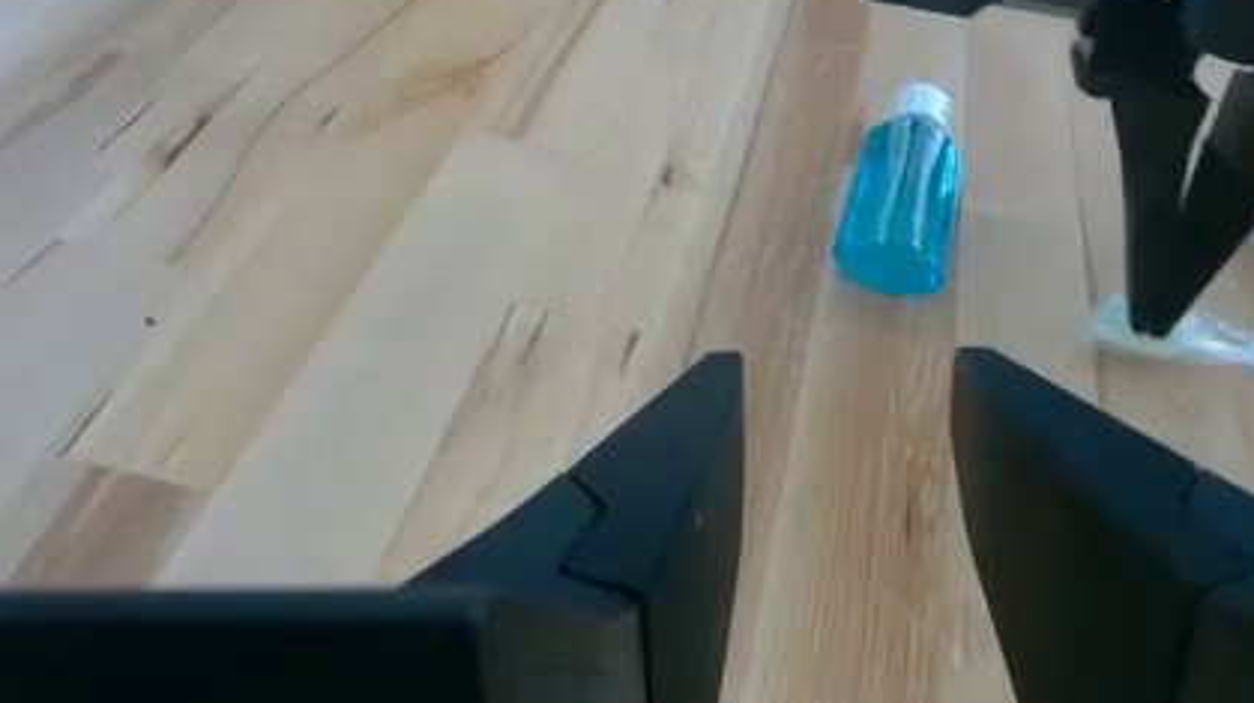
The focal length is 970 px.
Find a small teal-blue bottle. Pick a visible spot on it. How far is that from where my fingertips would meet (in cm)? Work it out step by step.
Where the fingertips would meet: pixel (859, 387), depth ≈ 11.0 cm
Small teal-blue bottle: pixel (899, 210), depth ≈ 31.0 cm
Forward = object depth - fingertip depth = 31.0 - 11.0 = 20.0 cm
Right of the fingertips ≈ 3.1 cm
Down from the fingertips ≈ -2.1 cm
Distance = √(forward² + right² + down²) = √(20.0² + 3.1² + (-2.1)²) = 20.3 cm
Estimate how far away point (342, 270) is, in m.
0.281
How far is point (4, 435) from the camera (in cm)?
22.9
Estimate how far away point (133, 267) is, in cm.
27.1
